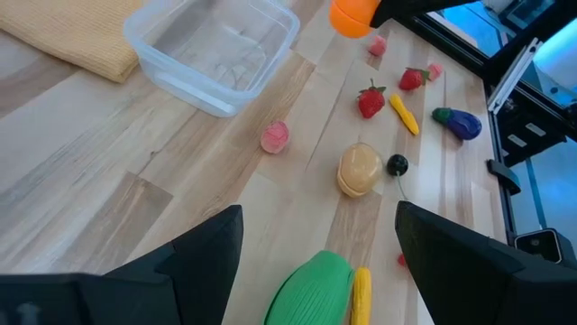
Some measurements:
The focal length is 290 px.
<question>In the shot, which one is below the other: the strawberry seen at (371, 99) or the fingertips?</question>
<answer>the fingertips</answer>
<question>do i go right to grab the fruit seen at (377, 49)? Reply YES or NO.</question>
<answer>YES</answer>
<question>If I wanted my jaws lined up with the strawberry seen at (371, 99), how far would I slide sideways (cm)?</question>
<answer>9.0 cm right</answer>
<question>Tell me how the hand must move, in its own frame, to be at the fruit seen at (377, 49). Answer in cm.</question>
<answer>12.8 cm right, then 7.2 cm up, then 41.4 cm forward</answer>
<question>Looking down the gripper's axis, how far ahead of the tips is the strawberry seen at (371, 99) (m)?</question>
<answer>around 0.277 m</answer>
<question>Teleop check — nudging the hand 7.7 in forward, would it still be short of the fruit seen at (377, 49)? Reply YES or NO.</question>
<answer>YES</answer>
